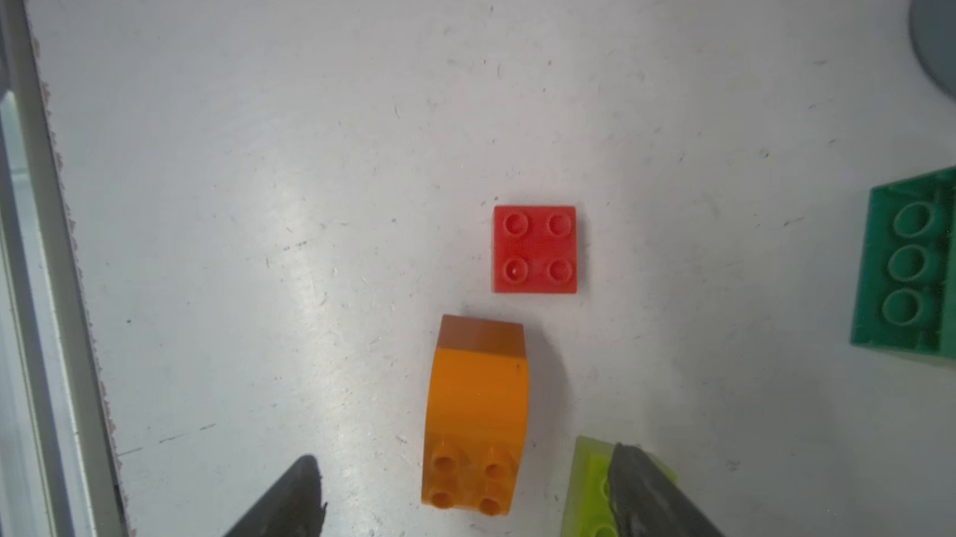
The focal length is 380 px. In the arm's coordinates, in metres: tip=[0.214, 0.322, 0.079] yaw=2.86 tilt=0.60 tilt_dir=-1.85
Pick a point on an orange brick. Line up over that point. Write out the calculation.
Orange brick: at (476, 414)
Going straight down, the gripper lands at: (455, 436)
Error right in the picture ≈ 0.007 m
Error up in the picture ≈ 0.006 m
Picture right, in the arm's axes = (cos(yaw), sin(yaw)) = (cos(2.86), sin(2.86)) = (-0.961, 0.278)
Picture up, in the arm's axes = (-sin(yaw), cos(yaw)) = (-0.278, -0.961)
Move = error right * picture right + error up * picture up = 0.007 * (-0.961, 0.278) + 0.006 * (-0.278, -0.961) = (-0.008, -0.004) m
New position = tip + move = (0.214, 0.322) + (-0.008, -0.004) = (0.206, 0.318) m
Length of the move = sqrt((-0.008)^2 + (-0.004)^2) = 0.009 m
Lined up before the move (within 0.02 m)? 0.009 < 0.02, so yes
